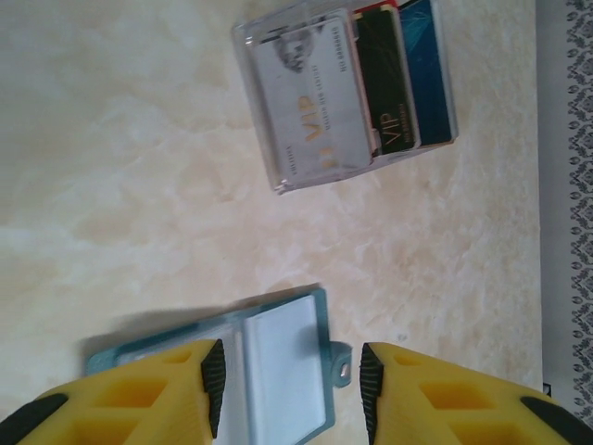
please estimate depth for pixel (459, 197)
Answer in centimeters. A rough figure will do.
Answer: Depth: 42 cm.
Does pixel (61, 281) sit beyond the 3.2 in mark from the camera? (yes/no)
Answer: yes
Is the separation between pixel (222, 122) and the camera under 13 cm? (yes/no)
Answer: no
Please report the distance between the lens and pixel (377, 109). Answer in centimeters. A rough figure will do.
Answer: Its depth is about 23 cm.
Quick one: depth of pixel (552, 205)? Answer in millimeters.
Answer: Looks like 630 mm.
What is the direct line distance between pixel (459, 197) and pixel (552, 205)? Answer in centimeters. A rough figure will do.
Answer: 34 cm or so.
